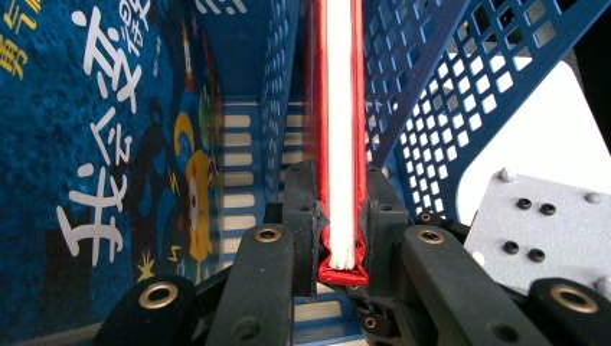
- Ranking point (575, 20) and the red book at (340, 144) by distance from the camera, which comes out farther?
- Point (575, 20)
- What's the spatial distance between the red book at (340, 144) and point (185, 154)? No need to be exact.
- 130 millimeters
- Between point (41, 303) and point (554, 221), what's closest to the camera?
- Point (41, 303)
- Assess if point (306, 273) is at a larger distance from the camera than point (185, 154).
- No
- Please give distance of point (513, 179) from point (41, 303). No need to be exact.
- 154 millimeters
- Tell me how far into the scene point (94, 127) sits, measured from the camera. No need to be exact.
- 95 millimeters
- Along the viewing direction, how far away is point (513, 179)? No need to be exact.
- 122 millimeters
